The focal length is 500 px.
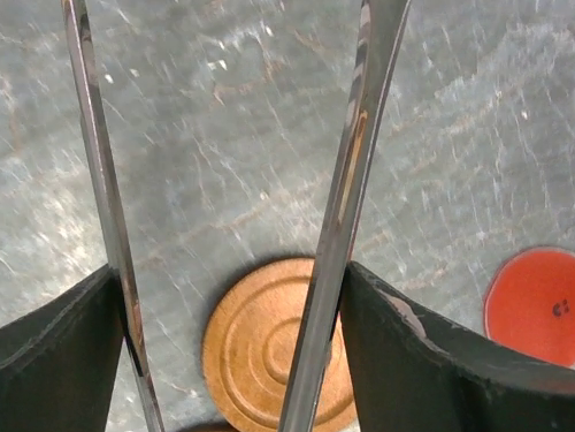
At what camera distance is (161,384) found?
0.276 metres

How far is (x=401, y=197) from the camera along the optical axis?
30.1 cm

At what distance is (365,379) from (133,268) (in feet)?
0.581

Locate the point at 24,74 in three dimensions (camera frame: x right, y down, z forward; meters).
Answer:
(-0.134, -0.072, 0.240)

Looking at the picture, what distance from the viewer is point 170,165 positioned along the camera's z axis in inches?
10.40

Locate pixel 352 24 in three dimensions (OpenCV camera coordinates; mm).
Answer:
(36, -107, 281)

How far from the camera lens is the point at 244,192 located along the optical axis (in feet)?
0.906

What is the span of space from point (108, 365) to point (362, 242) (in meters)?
0.198

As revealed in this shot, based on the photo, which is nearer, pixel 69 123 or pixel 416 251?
pixel 69 123

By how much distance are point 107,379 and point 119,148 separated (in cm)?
16.2

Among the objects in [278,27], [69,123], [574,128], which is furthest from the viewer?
[574,128]

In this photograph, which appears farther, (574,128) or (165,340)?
(574,128)

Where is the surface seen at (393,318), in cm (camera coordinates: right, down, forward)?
(2.1, 2.0, 10.0)

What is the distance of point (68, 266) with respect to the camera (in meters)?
0.256

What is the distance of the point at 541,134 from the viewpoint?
0.319 metres

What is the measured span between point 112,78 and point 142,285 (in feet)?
0.365

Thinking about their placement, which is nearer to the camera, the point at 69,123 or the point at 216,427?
the point at 69,123

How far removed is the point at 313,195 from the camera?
0.940 ft

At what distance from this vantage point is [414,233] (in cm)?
30.5

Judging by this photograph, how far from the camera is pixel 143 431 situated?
0.908ft

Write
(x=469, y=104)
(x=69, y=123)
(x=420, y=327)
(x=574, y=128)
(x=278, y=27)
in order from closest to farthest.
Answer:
(x=420, y=327), (x=69, y=123), (x=278, y=27), (x=469, y=104), (x=574, y=128)

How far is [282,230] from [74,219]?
0.114 meters

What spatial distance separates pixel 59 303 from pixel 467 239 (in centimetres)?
26.3
